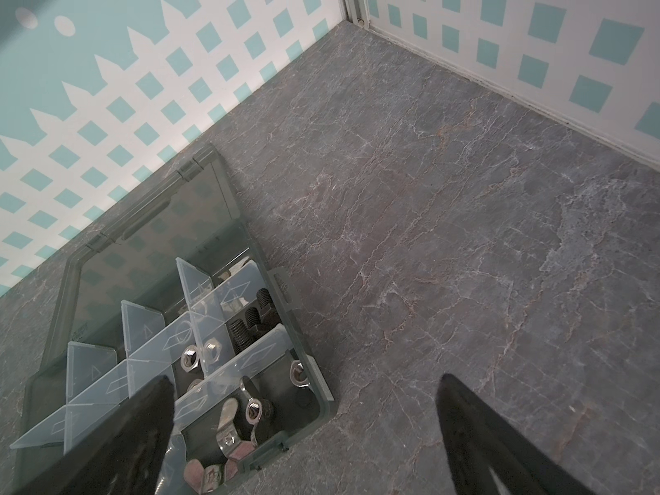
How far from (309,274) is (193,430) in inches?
6.87

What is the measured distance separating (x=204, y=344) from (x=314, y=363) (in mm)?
97

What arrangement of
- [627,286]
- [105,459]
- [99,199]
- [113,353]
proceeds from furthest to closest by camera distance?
[99,199] → [113,353] → [627,286] → [105,459]

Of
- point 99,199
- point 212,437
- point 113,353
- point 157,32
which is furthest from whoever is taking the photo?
point 99,199

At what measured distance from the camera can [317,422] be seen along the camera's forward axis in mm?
186

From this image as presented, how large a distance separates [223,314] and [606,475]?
0.956ft

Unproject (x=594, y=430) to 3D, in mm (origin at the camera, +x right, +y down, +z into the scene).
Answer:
(159, 104, 188)

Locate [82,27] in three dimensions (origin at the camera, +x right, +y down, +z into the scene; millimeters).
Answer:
(-335, -279, 335)

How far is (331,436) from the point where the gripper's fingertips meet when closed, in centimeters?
15.9

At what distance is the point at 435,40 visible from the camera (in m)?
0.407

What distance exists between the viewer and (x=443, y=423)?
0.319ft

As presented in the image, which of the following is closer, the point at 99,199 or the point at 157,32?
the point at 157,32

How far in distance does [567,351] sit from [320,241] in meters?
0.209

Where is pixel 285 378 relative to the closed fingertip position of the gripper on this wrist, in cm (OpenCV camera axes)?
(-3.2, 6.3, 15.5)

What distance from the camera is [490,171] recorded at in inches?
10.87

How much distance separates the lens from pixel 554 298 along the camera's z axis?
0.724 feet

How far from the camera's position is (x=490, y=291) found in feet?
0.770

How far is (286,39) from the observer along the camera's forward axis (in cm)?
47.8

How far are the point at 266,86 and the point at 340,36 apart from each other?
5.74 inches

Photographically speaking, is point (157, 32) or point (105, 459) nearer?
point (105, 459)

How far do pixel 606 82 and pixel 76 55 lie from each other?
0.622 metres

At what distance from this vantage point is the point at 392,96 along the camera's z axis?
0.356m

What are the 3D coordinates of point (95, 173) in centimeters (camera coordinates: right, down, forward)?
(-41.9, -12.4, 45.3)

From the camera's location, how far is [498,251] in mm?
245

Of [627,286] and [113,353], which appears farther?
[113,353]

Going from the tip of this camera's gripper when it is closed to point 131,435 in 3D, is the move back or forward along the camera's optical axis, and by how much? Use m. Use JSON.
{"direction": "back", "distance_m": 0.025}

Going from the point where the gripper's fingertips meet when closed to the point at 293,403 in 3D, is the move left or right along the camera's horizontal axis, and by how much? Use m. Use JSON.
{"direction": "left", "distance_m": 0.023}
